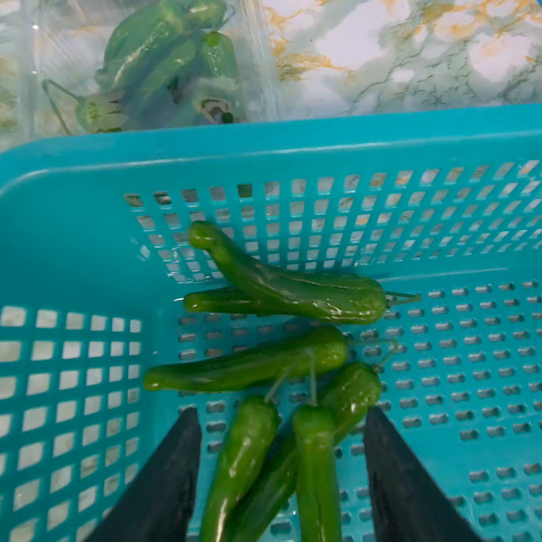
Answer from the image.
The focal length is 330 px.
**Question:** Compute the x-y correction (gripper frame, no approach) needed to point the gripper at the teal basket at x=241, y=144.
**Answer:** 11 millimetres to the left / 63 millimetres up

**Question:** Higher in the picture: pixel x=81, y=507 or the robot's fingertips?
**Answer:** the robot's fingertips

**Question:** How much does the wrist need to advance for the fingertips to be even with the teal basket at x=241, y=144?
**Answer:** ~52 millimetres

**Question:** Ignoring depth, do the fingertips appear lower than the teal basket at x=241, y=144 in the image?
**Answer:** yes

